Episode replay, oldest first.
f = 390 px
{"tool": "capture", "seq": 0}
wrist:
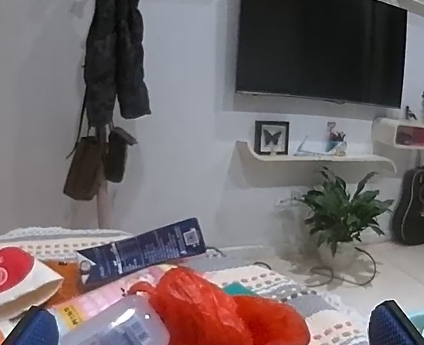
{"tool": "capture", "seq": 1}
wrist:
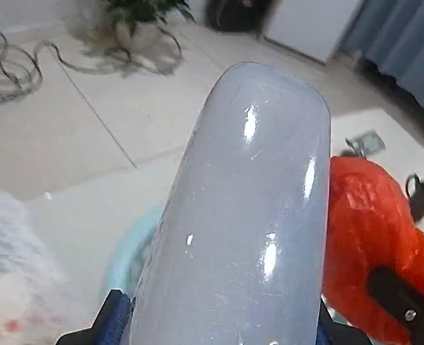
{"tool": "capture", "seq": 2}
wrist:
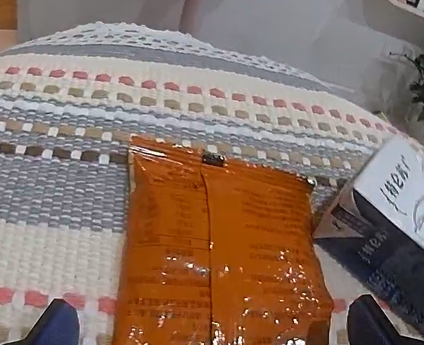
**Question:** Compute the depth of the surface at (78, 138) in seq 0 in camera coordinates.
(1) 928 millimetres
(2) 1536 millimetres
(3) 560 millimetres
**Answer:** (2) 1536 millimetres

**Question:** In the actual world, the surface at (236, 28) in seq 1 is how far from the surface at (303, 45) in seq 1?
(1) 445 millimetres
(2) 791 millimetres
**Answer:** (1) 445 millimetres

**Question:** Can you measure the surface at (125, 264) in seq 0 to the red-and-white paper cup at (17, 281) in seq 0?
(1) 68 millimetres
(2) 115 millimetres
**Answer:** (2) 115 millimetres

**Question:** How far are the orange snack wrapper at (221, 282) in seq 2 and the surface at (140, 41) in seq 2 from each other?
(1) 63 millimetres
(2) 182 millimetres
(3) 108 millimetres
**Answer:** (2) 182 millimetres

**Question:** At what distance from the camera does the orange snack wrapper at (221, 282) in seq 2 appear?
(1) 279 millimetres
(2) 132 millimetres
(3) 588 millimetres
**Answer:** (2) 132 millimetres

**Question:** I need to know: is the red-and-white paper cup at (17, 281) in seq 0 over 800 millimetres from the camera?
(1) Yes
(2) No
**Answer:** (2) No

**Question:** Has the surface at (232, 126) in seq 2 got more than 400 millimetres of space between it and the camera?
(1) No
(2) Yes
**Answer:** (1) No

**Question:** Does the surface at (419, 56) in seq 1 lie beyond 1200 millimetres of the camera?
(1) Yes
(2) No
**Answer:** (1) Yes

